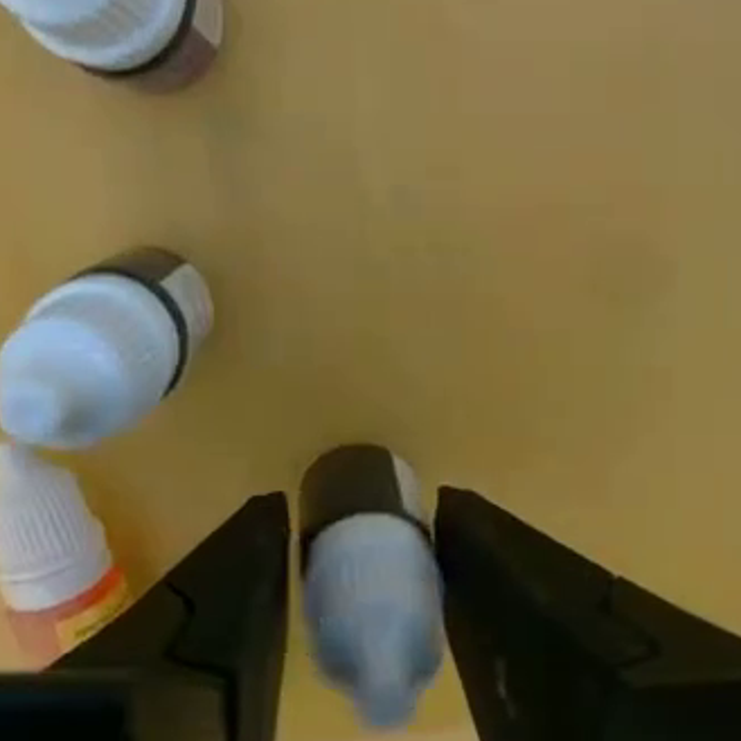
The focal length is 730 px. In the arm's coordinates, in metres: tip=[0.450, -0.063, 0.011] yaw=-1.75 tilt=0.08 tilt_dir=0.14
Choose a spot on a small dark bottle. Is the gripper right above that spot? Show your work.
Small dark bottle: at (363, 575)
Where the gripper would land: (355, 508)
Gap right in the image ≈ 0.000 m
Gap up in the image ≈ 0.001 m
Image right, in the arm's axes = (cos(yaw), sin(yaw)) = (cos(-1.75), sin(-1.75)) = (-0.178, -0.984)
Image up, in the arm's axes = (-sin(yaw), cos(yaw)) = (0.984, -0.178)
Move = gap right · image right + gap up · image up = 0.000 · (-0.178, -0.984) + 0.001 · (0.984, -0.178) = (0.001, 0.000) m
New position = tip + move = (0.450, -0.063) + (0.001, 0.000) = (0.451, -0.063) m
Length of the move = √(0.001² + 0.000²) = 0.001 m
Lined up (within 0.02 m)? 0.001 < 0.02, so yes
